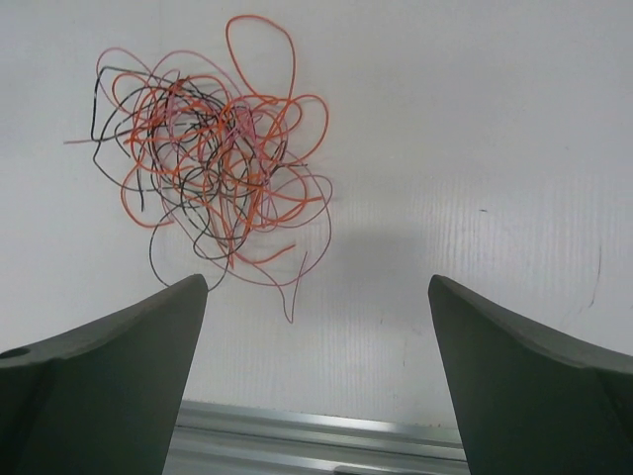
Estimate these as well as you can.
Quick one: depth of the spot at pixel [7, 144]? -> 39.0 centimetres.
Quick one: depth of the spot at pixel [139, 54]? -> 35.7 centimetres.
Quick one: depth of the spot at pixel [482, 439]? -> 10.2 centimetres.
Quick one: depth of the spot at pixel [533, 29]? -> 29.2 centimetres.
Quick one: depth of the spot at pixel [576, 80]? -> 28.8 centimetres.
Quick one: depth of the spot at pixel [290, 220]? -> 33.6 centimetres.
